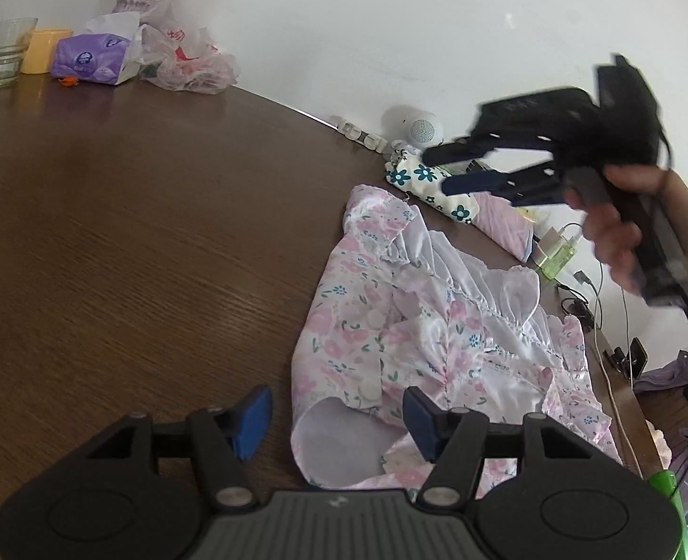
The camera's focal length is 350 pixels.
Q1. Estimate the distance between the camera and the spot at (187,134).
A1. About 36.5 cm

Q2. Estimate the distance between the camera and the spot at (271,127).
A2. About 51.1 cm

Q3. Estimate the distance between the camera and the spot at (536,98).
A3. About 17.3 cm

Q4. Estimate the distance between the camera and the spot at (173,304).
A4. About 18.5 cm

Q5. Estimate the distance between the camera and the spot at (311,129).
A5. About 60.6 cm

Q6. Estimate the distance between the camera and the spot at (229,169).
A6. About 33.9 cm

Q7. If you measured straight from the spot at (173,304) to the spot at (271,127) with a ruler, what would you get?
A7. About 41.5 cm

